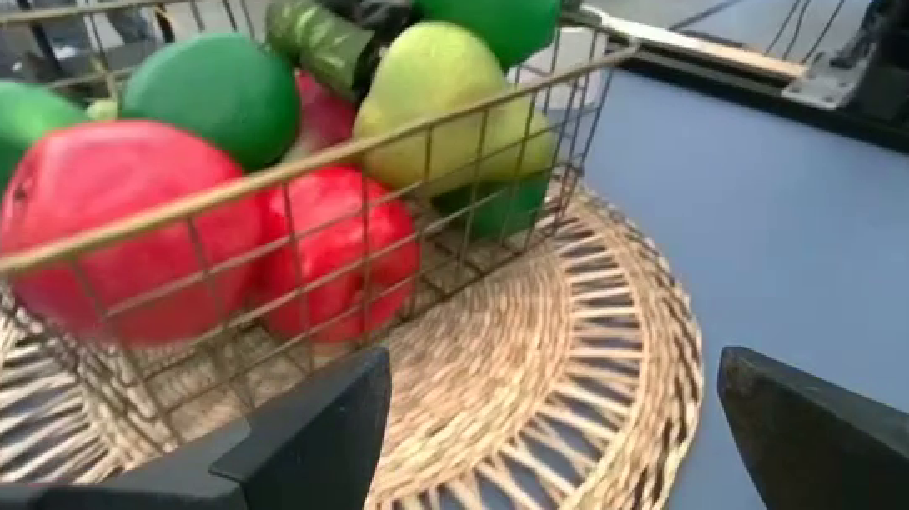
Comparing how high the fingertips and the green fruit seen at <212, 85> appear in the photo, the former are lower.
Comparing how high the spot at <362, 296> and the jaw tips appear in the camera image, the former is higher.
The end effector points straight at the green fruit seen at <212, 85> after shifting 131 millimeters to the left and 56 millimeters up.
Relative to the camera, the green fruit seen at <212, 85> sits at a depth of 224 millimeters.
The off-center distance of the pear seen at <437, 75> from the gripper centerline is 37 millimeters to the left.
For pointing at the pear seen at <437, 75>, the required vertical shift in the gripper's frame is up.
